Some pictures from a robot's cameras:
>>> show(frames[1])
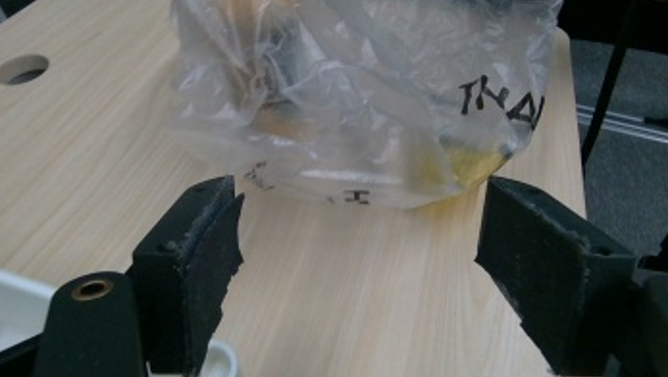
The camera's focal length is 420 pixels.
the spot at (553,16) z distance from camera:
28.5 cm
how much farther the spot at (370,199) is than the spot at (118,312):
18.3 cm
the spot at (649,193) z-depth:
111.7 cm
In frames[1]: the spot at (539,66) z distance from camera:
28.3 cm
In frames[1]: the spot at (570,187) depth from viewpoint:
32.5 cm
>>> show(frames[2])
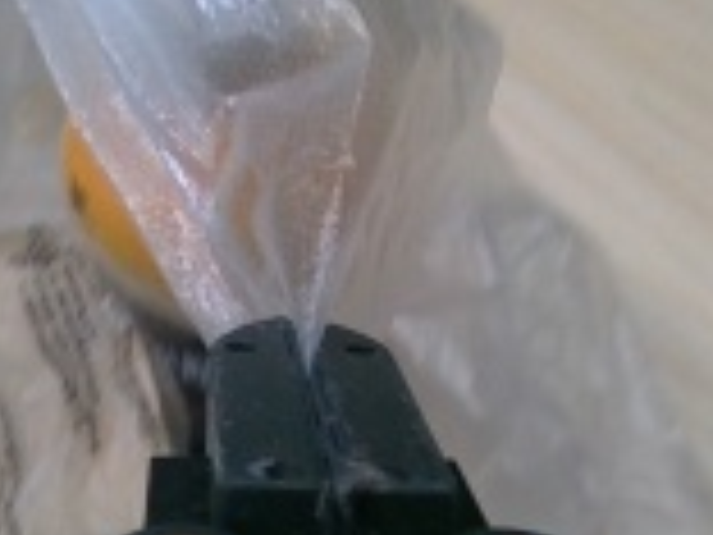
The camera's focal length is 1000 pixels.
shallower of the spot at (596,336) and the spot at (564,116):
the spot at (596,336)
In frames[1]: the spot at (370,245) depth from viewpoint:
28.6 cm
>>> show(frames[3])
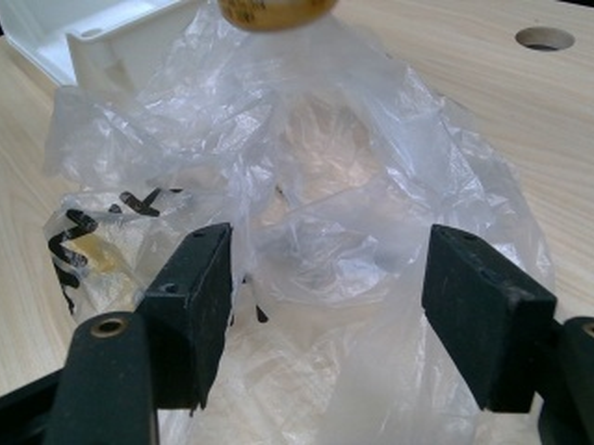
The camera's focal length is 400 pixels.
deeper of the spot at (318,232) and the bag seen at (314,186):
the bag seen at (314,186)
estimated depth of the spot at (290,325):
21.0 cm
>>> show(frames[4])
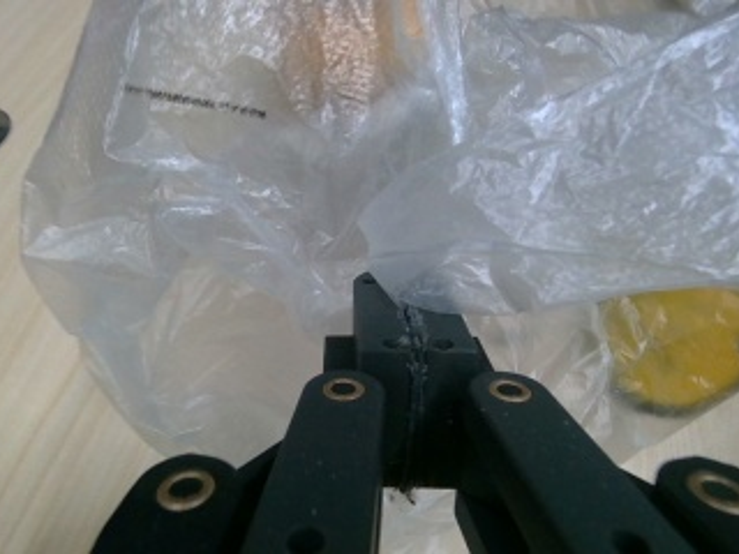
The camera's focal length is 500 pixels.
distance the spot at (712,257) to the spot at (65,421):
25.9 cm
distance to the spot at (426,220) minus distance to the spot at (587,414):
-9.3 cm
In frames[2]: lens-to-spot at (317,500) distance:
7.5 cm
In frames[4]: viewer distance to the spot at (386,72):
16.4 cm
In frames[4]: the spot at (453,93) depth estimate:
15.4 cm
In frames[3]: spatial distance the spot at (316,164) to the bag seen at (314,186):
1.7 cm
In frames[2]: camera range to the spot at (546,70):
37.3 cm
